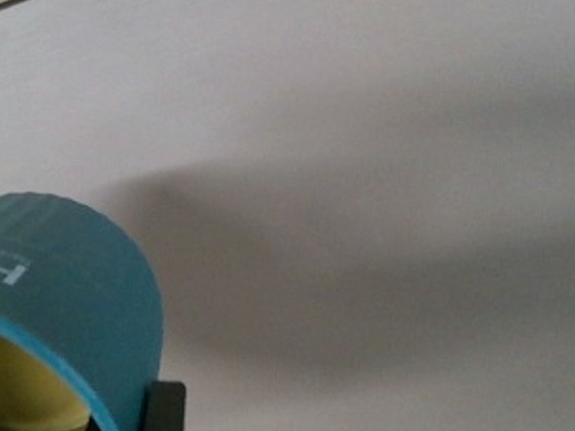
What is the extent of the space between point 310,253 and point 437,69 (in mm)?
81

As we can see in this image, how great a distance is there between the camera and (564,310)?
0.285m

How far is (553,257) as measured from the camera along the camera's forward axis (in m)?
0.280

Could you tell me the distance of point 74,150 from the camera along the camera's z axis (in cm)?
27.4

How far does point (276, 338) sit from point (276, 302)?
0.048 feet

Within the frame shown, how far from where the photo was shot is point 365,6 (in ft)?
0.850

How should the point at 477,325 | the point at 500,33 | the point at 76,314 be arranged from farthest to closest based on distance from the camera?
the point at 477,325 → the point at 500,33 → the point at 76,314

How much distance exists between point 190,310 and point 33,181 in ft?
0.261

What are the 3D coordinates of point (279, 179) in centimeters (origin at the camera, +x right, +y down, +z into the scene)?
(-0.3, -1.4, 27.5)

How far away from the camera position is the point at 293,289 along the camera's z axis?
286 millimetres

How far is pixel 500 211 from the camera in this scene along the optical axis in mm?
276

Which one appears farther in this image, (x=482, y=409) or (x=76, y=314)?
(x=482, y=409)

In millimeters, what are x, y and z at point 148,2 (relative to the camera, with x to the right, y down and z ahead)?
(-51, -78, 260)

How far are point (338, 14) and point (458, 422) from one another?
0.529ft

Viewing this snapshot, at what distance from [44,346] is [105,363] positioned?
0.056ft

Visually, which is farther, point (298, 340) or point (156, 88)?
point (298, 340)

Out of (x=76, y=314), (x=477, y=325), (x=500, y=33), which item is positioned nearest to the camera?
(x=76, y=314)

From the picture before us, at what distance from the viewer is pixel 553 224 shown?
0.909 feet

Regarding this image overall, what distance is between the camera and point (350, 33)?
262mm

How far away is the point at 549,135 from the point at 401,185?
5.3 centimetres

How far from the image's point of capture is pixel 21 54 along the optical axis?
0.265 metres

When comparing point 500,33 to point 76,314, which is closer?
point 76,314

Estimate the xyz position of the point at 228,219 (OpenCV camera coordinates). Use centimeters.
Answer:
(-2.3, 0.1, 27.9)
